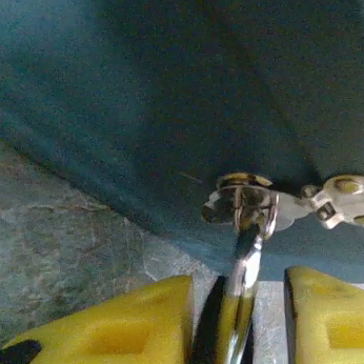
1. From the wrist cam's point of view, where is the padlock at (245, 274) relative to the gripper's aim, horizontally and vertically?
Right 0 millimetres, up 13 millimetres.
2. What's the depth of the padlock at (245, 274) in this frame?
81 millimetres.
